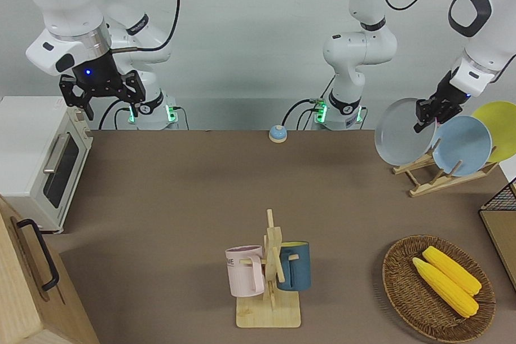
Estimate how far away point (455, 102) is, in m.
0.799
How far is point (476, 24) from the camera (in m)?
0.699
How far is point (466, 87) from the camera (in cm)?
71.8
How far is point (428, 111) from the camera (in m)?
0.869
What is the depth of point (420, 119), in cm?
86.8
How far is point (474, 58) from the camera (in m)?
0.719
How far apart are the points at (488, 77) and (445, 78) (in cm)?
9.1
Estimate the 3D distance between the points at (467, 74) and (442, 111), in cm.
14.5
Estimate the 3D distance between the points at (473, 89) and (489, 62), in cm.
6.2
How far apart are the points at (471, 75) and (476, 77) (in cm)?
1.0
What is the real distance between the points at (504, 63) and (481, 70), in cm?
4.4
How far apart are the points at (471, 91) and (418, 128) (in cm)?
19.8
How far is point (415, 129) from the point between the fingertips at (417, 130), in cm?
1.8
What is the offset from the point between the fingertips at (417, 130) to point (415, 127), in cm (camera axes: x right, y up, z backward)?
-1.3, 0.5, 1.4
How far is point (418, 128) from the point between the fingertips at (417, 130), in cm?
1.9
